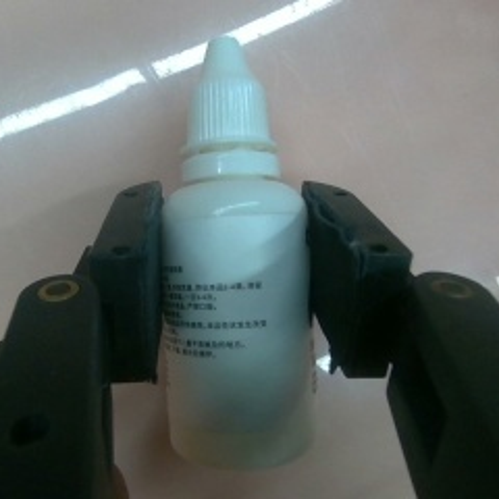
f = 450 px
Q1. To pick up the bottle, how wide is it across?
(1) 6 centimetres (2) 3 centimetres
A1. (2) 3 centimetres

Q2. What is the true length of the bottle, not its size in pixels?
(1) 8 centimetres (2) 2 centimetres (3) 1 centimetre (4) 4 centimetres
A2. (1) 8 centimetres

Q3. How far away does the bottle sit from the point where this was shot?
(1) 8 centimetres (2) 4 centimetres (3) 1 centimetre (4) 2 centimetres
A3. (1) 8 centimetres

